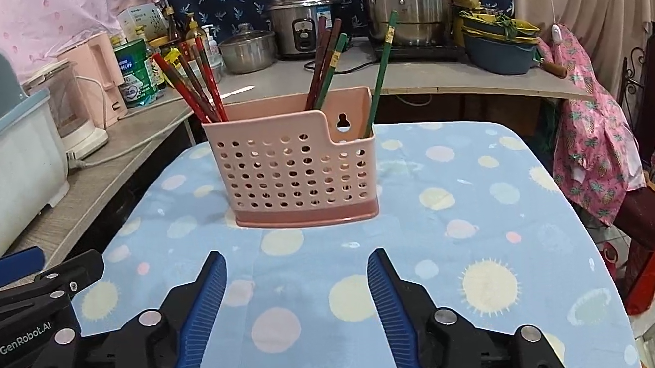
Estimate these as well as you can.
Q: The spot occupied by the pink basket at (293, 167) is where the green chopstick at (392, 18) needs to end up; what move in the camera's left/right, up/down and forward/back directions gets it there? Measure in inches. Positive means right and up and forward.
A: [-4.3, -6.6, +1.6]
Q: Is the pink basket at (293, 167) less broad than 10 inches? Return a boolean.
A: true
